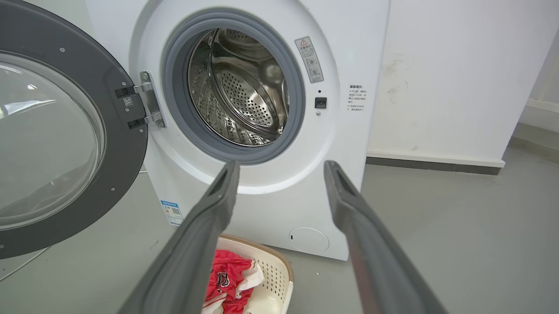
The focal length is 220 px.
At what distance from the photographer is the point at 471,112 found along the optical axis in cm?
84.2

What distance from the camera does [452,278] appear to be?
573 millimetres

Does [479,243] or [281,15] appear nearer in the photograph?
[281,15]

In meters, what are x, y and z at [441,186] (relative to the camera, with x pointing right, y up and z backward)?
(0.704, -0.132, -0.902)

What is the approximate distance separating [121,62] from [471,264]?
1071mm

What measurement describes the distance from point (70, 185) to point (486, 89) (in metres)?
1.321

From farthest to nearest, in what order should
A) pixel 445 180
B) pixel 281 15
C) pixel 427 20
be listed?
pixel 445 180, pixel 427 20, pixel 281 15

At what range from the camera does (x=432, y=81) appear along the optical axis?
32.70 inches

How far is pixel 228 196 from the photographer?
9.1cm

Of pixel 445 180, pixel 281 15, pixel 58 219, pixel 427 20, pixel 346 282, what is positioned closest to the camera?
pixel 281 15

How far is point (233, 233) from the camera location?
2.261ft

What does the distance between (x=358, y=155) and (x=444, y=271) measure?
0.481 metres

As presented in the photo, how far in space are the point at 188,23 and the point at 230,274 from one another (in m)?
0.566

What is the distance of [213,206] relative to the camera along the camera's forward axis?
8.4 centimetres

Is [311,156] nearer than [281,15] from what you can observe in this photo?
No

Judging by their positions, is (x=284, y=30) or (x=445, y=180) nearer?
(x=284, y=30)

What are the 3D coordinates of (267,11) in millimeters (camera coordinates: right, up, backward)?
(-16, 249, -371)

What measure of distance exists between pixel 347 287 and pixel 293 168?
36.7 cm

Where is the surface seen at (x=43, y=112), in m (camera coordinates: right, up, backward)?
(-0.422, 0.077, -0.374)

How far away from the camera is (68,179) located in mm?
433

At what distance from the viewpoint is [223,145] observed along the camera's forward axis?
59.2cm

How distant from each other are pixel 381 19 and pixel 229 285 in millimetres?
622

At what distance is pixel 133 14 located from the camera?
16.87 inches
